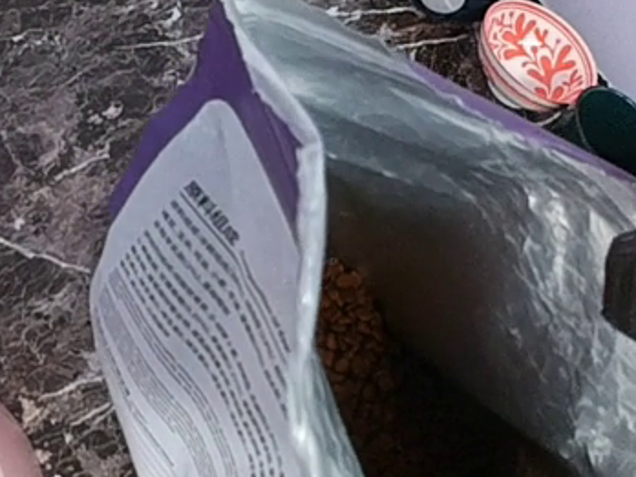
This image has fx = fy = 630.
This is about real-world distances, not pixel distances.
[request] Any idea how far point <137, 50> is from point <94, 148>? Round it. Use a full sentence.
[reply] Measured in 3D, the distance from point <137, 50> to point <94, 148> is 0.10 m.
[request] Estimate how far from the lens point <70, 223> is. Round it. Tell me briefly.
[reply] The picture puts point <70, 223> at a depth of 0.40 m.
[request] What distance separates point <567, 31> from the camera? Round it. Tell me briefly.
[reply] The distance between the lens and point <567, 31> is 0.53 m.
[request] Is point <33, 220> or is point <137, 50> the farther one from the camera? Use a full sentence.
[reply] Of the pair point <33, 220> and point <137, 50>, the one farther out is point <137, 50>.
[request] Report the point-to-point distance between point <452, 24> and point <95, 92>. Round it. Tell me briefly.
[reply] Point <452, 24> and point <95, 92> are 0.33 m apart.
